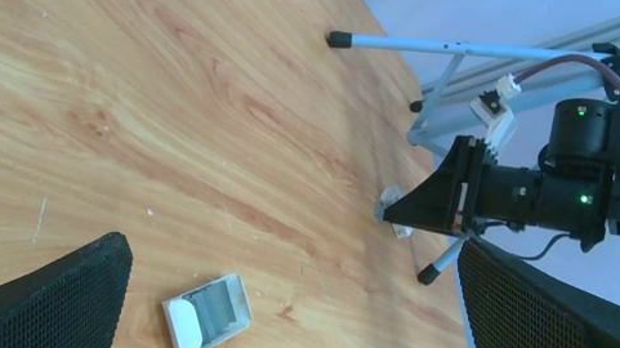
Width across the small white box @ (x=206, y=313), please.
approx. 3.3 centimeters
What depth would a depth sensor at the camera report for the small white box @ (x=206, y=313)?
approx. 30.8 centimeters
